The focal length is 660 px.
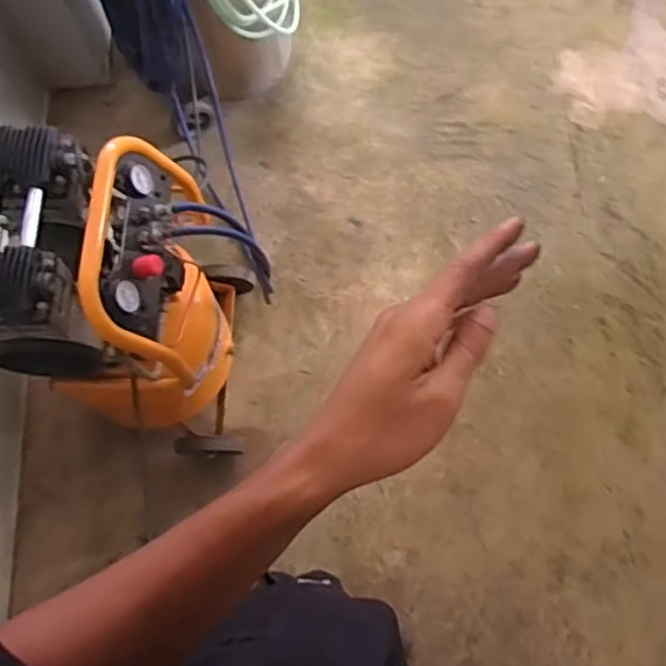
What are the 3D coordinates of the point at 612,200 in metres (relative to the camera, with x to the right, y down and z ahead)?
(0.765, -0.362, 1.733)

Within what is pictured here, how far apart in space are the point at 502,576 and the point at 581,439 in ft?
1.213

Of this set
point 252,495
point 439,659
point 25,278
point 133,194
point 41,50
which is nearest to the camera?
point 252,495

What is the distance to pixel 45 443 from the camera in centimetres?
149.8

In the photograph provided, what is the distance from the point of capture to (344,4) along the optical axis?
196.8 centimetres

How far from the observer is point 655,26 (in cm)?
183.6

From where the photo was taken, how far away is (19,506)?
1.397 metres

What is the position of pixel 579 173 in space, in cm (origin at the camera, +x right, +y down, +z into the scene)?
(68.8, -44.5, 177.3)

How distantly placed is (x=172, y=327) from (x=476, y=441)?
91.5cm

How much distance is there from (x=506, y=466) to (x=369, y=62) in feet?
3.908

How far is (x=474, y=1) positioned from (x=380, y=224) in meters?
0.828

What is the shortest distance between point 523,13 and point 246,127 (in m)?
0.898

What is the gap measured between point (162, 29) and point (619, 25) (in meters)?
1.307

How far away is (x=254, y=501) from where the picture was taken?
0.361 metres

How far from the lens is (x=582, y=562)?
1.471 metres

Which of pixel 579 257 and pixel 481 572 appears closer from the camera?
pixel 481 572

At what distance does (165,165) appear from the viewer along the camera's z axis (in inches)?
41.31

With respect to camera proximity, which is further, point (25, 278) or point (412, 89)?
point (412, 89)

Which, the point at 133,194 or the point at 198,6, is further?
the point at 198,6

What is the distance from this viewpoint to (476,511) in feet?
5.059

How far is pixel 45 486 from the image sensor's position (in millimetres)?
1419

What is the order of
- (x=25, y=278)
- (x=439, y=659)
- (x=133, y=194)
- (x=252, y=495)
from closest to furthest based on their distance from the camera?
(x=252, y=495) < (x=25, y=278) < (x=133, y=194) < (x=439, y=659)

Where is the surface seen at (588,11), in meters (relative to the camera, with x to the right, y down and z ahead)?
(0.764, -0.963, 1.883)
